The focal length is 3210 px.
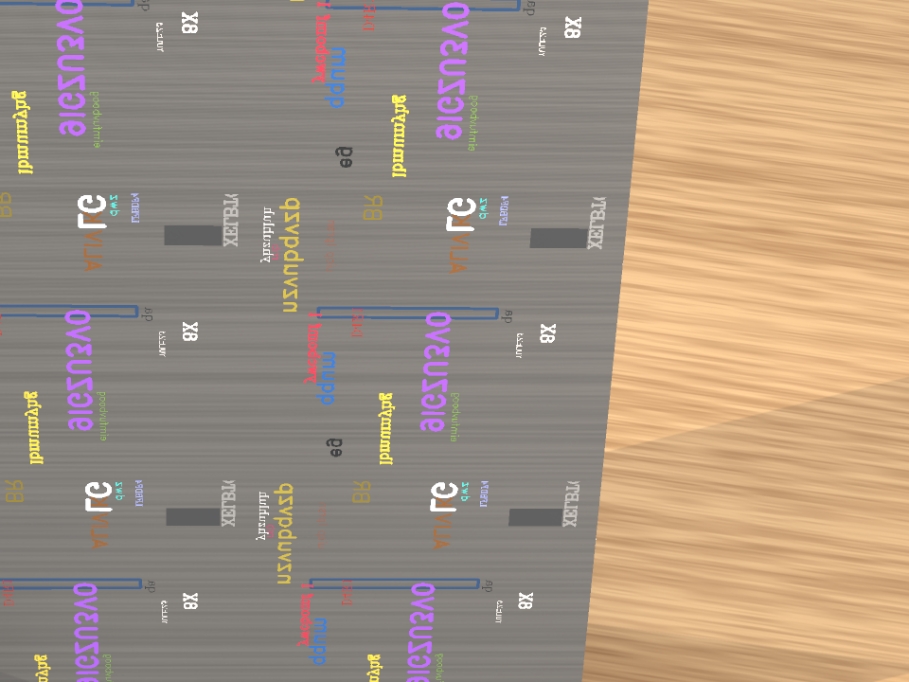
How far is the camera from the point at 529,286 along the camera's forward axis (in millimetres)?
814

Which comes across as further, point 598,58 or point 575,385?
point 575,385

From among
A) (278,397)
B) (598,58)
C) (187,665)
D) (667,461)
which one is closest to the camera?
(598,58)

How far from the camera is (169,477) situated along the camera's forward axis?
84.5 centimetres

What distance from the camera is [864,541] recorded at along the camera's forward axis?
0.99m

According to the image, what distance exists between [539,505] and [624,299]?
0.24 metres

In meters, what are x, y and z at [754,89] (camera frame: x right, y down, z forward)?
(0.112, -0.094, 1.199)

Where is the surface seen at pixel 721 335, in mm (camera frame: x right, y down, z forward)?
(89, -2, 1074)

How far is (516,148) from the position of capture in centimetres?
78.8

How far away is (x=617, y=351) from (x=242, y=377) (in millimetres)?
262

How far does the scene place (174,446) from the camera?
838 mm

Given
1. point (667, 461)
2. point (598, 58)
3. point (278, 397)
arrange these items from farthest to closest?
point (667, 461), point (278, 397), point (598, 58)

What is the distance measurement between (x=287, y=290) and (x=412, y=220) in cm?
3.8

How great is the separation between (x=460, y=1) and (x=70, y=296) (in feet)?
0.42

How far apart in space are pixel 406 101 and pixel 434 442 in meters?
0.11

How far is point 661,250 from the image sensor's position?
1112 millimetres

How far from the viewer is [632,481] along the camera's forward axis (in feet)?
3.31

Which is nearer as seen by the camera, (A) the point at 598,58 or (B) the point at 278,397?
(A) the point at 598,58

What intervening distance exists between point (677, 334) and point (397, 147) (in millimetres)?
304

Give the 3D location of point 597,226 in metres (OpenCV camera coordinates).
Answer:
(0.036, -0.029, 0.804)

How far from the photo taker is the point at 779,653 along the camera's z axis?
95.0 cm

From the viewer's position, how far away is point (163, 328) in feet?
2.67
